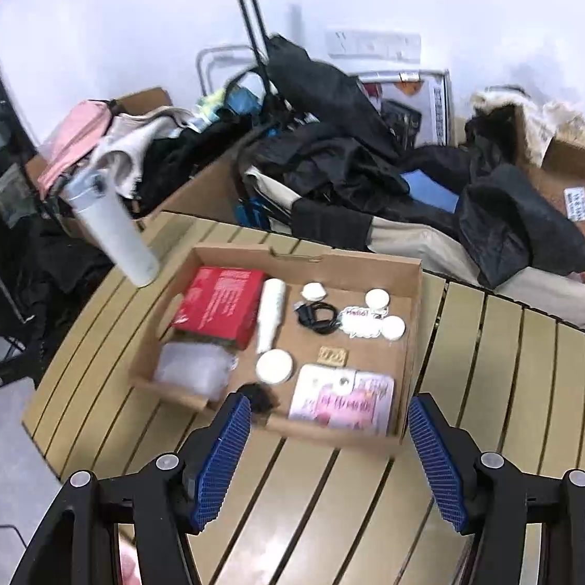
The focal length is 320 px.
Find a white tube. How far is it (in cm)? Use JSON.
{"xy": [270, 315], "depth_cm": 39.1}
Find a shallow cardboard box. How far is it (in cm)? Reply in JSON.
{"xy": [345, 273], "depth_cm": 39.9}
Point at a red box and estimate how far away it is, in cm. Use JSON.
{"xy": [221, 301], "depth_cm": 39.4}
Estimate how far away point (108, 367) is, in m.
0.406
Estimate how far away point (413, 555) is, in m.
0.254
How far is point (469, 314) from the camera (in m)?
0.392
